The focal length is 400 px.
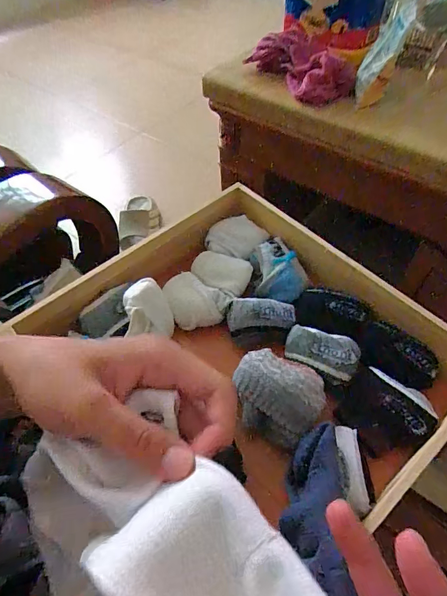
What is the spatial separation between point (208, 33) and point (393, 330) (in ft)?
2.146

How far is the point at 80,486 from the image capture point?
214 mm

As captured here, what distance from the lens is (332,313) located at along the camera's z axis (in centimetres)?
50.3

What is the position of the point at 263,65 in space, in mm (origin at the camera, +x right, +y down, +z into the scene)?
(83, -481, 824)

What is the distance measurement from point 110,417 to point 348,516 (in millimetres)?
138

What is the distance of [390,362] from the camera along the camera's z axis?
0.458m

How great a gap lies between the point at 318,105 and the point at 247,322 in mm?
524

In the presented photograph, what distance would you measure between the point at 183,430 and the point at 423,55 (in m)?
0.951

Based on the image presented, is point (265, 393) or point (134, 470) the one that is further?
point (265, 393)

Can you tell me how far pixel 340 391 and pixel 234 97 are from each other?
61.9cm

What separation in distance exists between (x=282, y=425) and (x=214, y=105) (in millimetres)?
688

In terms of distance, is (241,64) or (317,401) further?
(241,64)

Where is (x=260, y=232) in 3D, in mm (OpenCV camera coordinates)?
(53, -94, 571)

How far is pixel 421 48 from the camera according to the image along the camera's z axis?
0.836 m

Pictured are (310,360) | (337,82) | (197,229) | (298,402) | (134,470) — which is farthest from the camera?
(337,82)

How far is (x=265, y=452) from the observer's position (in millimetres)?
408

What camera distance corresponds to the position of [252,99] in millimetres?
781

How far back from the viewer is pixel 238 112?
2.689 feet

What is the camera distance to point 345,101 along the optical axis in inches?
30.75

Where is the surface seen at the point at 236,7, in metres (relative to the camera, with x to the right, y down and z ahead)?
(0.023, -0.512, 0.703)

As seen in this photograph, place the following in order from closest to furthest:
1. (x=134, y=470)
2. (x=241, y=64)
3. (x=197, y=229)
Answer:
1. (x=134, y=470)
2. (x=197, y=229)
3. (x=241, y=64)

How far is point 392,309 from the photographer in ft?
1.521

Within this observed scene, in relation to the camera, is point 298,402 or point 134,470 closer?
point 134,470
